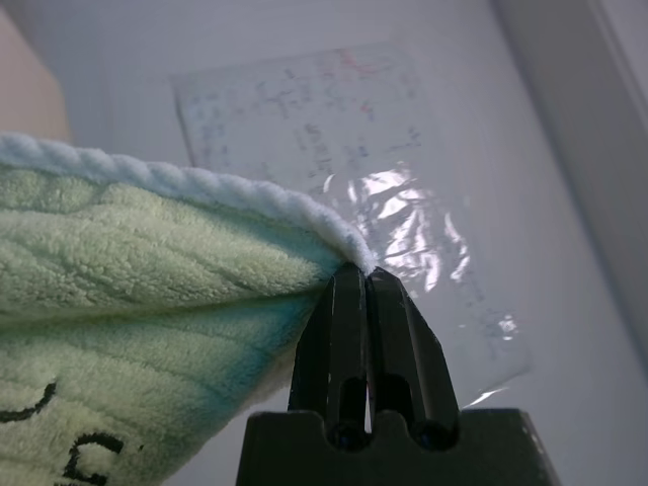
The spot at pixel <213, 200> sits 13.3 cm from the camera.
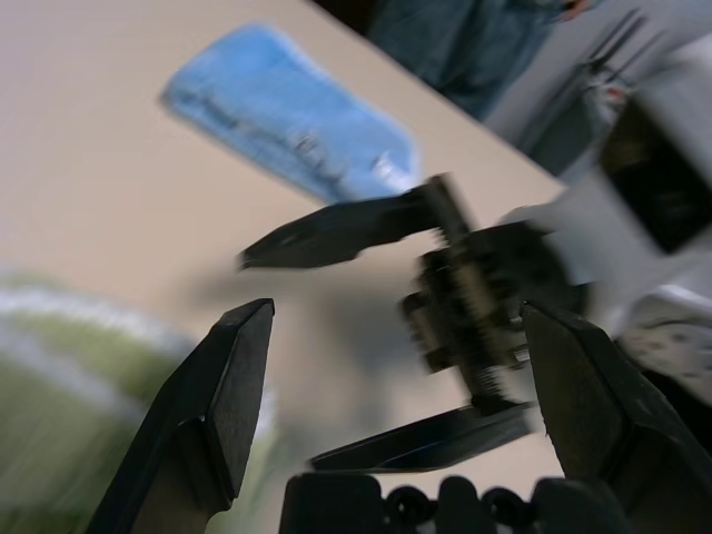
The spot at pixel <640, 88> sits 11.8 cm from the camera.
